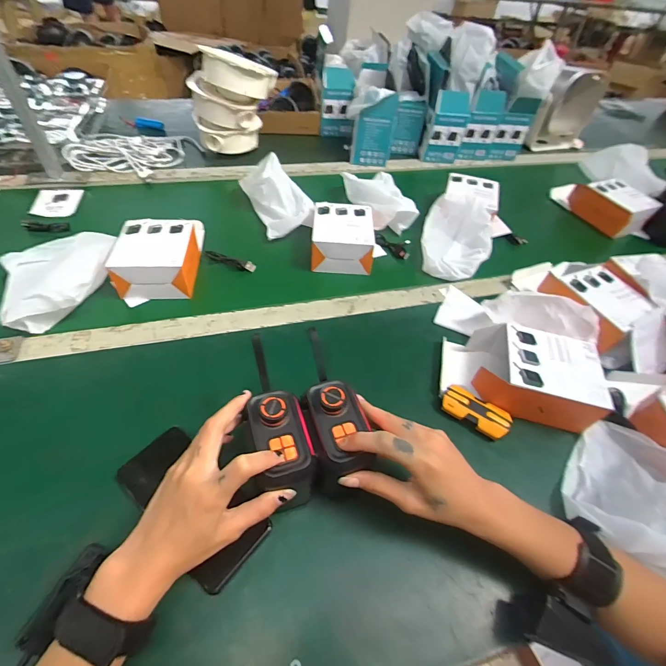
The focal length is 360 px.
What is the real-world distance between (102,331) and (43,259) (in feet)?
0.49

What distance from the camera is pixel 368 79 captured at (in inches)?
33.23

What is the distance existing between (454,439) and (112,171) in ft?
2.69

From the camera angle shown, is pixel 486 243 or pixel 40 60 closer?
pixel 486 243

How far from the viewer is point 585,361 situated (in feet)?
1.40

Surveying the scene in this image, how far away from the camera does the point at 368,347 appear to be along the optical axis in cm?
50.9

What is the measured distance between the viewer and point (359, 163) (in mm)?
861

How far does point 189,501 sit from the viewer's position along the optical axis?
26.6 centimetres

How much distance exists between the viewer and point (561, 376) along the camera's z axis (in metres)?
0.41

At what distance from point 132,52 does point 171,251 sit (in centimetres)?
159.1

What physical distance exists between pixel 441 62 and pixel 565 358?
714 millimetres

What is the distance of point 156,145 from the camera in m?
0.81

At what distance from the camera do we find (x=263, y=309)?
1.743 feet

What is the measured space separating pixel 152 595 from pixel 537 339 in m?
0.47

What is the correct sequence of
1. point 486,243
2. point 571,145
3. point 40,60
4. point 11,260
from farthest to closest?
point 40,60
point 571,145
point 486,243
point 11,260

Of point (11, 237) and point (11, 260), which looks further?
point (11, 237)

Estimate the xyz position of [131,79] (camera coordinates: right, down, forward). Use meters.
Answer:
(-0.883, -1.111, 1.571)

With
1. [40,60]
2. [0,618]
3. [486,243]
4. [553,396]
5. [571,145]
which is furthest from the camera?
[40,60]

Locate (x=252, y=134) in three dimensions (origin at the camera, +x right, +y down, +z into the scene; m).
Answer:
(-0.182, -0.450, 0.809)

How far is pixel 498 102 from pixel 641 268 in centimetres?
57.0

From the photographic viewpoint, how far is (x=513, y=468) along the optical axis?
411 millimetres

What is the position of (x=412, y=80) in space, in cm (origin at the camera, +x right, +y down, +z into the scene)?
(19.4, -61.8, 87.7)

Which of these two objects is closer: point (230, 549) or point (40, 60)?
point (230, 549)
